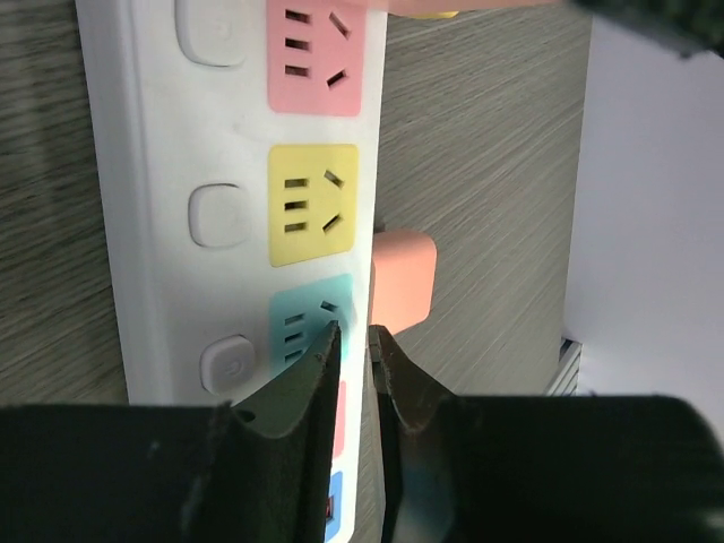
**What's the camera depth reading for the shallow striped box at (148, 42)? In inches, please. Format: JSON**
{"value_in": null}

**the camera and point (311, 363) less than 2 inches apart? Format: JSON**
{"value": false}

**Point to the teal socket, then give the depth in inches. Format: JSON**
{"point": [295, 321], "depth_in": 5.3}

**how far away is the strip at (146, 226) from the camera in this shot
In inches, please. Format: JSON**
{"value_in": 3.8}

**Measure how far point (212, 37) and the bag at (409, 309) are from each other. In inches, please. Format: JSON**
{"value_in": null}

